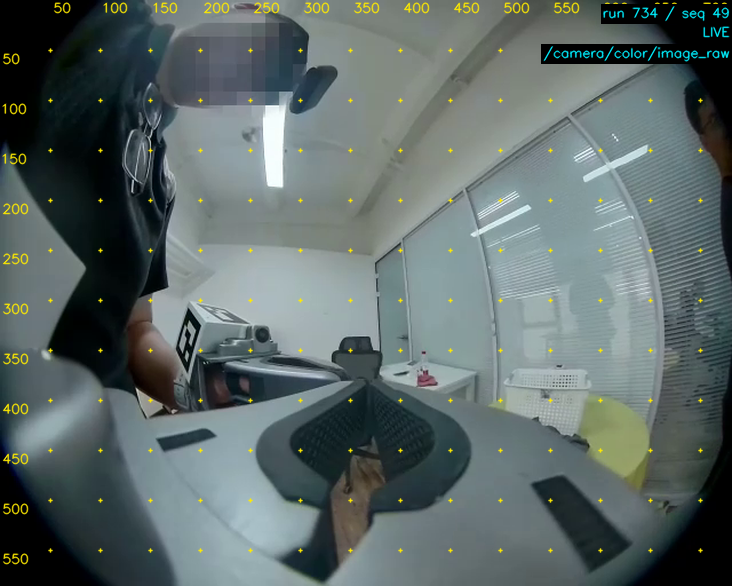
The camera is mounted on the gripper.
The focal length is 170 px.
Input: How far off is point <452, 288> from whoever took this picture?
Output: 1.54 m
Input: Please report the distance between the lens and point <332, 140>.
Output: 1.78 m
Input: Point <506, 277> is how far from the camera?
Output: 1.07 m
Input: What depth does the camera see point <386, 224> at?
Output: 2.74 m
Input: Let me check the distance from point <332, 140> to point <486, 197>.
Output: 1.96 m
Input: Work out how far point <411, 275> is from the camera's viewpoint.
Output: 2.14 m
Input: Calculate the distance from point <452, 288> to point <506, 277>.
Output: 0.52 m
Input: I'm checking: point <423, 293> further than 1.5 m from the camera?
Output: yes
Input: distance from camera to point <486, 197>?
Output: 1.17 m
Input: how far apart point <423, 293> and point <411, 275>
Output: 0.33 m
